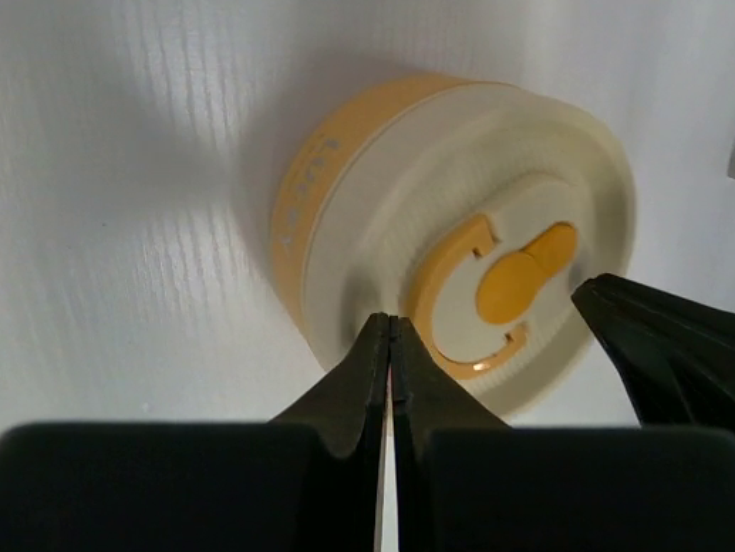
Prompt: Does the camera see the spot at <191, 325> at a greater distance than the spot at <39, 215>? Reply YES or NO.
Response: YES

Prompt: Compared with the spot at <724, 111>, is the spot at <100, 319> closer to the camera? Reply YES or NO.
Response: YES

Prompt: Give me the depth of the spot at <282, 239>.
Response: 179 millimeters or so.

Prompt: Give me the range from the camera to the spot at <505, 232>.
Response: About 159 millimeters from the camera.

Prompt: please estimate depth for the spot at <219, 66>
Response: Somewhere near 167 millimeters.

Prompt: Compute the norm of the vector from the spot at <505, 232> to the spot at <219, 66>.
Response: Around 99 millimeters.

